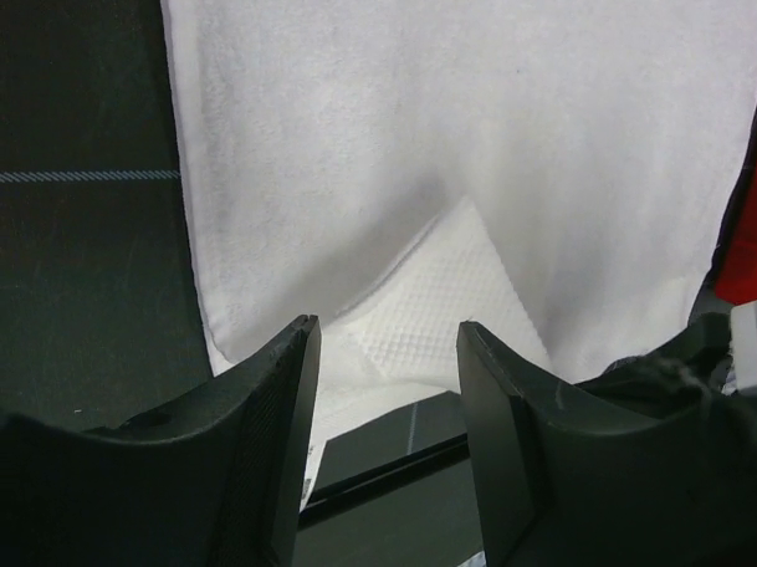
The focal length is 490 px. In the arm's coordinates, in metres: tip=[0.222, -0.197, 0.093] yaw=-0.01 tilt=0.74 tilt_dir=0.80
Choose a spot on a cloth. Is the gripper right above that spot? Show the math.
Cloth: pixel (352, 106)
Spot straight below the gripper: (292, 258)
Offset right in the picture ≈ 0.025 m
Offset up in the picture ≈ 0.062 m
Picture right, in the arm's axes = (cos(yaw), sin(yaw)) = (cos(-0.01), sin(-0.01)) = (1.000, -0.010)
Picture up, in the arm's axes = (-sin(yaw), cos(yaw)) = (0.010, 1.000)
Move = offset right · picture right + offset up · picture up = 0.025 · (1.000, -0.010) + 0.062 · (0.010, 1.000) = (0.026, 0.062) m
New position = tip + move = (0.222, -0.197) + (0.026, 0.062) = (0.248, -0.135) m
Distance to move = √(0.026² + 0.062²) = 0.067 m
Lined up (within 0.02 m)? 0.067 ≥ 0.02, so no
